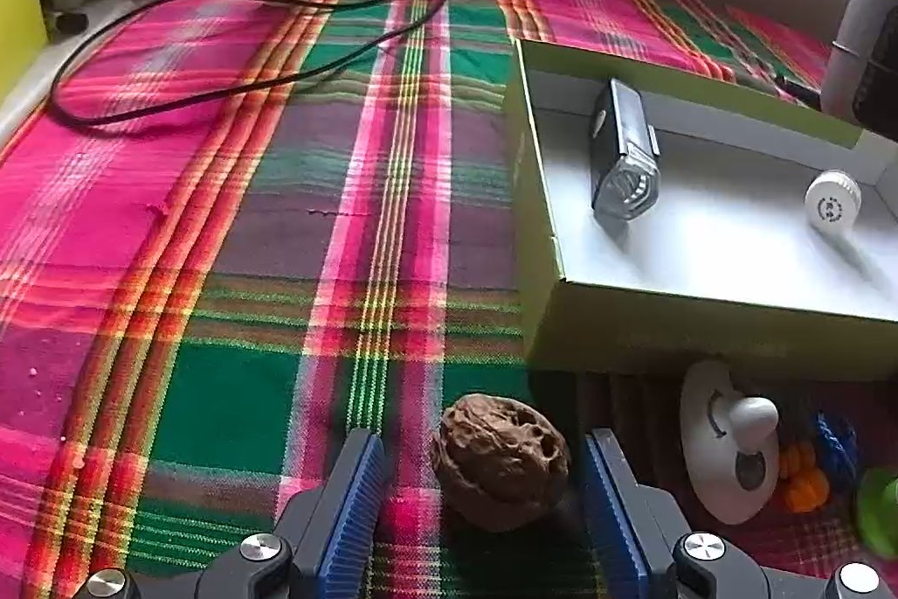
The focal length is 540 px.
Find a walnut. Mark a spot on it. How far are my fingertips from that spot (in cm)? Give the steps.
Where the fingertips would meet: at (478, 445), depth ≈ 13.1 cm
Walnut: at (500, 460), depth ≈ 10.4 cm
Forward = object depth - fingertip depth = 10.4 - 13.1 = -2.7 cm
Right of the fingertips ≈ 0.4 cm
Down from the fingertips ≈ -0.4 cm
Distance = sqrt(forward^2 + right^2 + down^2) = sqrt((-2.7)^2 + 0.4^2 + (-0.4)^2) = 2.8 cm
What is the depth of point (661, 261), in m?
0.183
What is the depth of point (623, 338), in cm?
13.6
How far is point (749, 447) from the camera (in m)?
0.118
